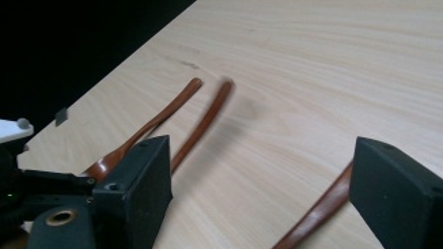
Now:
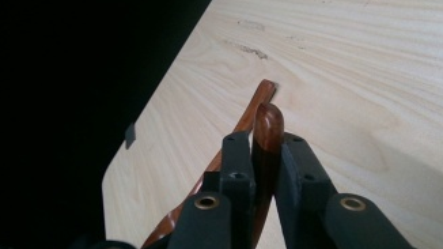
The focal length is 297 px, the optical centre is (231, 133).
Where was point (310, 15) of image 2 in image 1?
[229, 49]
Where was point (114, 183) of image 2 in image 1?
[36, 151]
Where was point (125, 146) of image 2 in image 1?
[54, 124]
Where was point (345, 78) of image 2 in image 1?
[243, 79]
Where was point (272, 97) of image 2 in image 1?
[198, 89]
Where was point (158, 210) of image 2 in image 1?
[89, 161]
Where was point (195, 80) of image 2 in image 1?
[137, 79]
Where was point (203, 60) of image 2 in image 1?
[147, 67]
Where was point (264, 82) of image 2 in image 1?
[194, 79]
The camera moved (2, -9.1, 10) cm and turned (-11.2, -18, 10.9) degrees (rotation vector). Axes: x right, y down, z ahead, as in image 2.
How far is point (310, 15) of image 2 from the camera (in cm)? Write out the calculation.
Same point in image 1: (229, 49)
Lens distortion: small
Corrected for the turn = (229, 49) rotated by (11.2, 18, -10.9) degrees = (304, -31)
Shift in y = -31 - 15 = -46 px
Pixels from centre = -31 - 133 = -164 px
Depth = (focal length × move down - pixels from centre × move ahead) / shift = (297 × (-9.1) - (-164) × 10) / (-46) = (-2702.7 - (-1640)) / (-46) = -1062.7 / (-46) = 23.1 cm
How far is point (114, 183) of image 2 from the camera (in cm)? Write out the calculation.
Same point in image 1: (36, 151)
Lens distortion: small
Corrected for the turn = (36, 151) rotated by (11.2, 18, -10.9) degrees = (150, 118)
Shift in y = 118 - 183 = -65 px
Pixels from centre = 118 - 133 = -15 px
Depth = (focal length × move down - pixels from centre × move ahead) / shift = (297 × (-9.1) - (-15) × 10) / (-65) = (-2702.7 - (-150)) / (-65) = -2552.7 / (-65) = 39.3 cm
